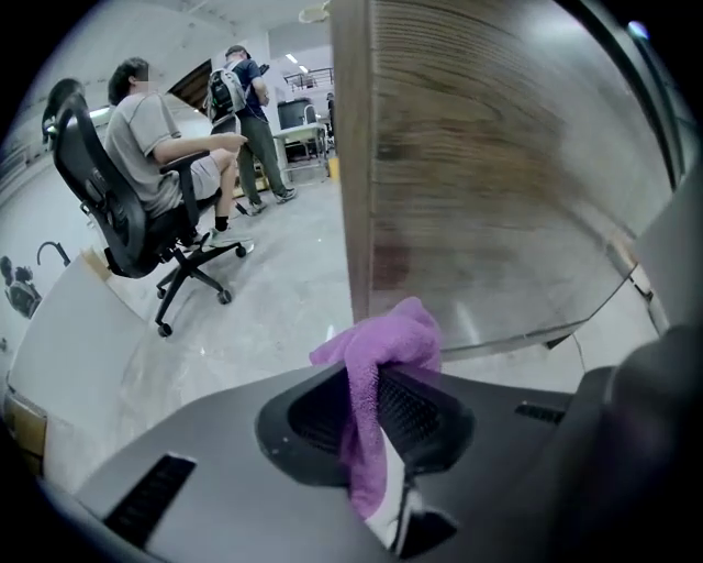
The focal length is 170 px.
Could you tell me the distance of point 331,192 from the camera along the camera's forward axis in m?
1.654

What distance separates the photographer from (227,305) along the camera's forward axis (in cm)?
65.6

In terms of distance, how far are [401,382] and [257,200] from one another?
198.7 cm

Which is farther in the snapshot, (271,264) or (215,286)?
(271,264)

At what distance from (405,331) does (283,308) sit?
626 millimetres

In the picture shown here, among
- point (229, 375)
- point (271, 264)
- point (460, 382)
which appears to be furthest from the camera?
point (271, 264)

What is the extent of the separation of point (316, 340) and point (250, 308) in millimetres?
344

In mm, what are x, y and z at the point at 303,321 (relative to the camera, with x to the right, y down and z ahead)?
(-186, 154, 583)

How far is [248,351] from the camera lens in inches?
19.97

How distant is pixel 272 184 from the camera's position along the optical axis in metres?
1.448

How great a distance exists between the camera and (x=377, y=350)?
0.290ft

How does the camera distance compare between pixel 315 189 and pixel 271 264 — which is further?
pixel 315 189

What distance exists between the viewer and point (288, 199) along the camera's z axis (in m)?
1.618

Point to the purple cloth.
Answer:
[388, 339]

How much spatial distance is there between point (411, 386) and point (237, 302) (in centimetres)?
82.0

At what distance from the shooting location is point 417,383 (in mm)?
66

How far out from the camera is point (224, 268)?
85.0 cm

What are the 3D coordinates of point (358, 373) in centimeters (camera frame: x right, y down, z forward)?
(0.2, 5.3, 8.7)
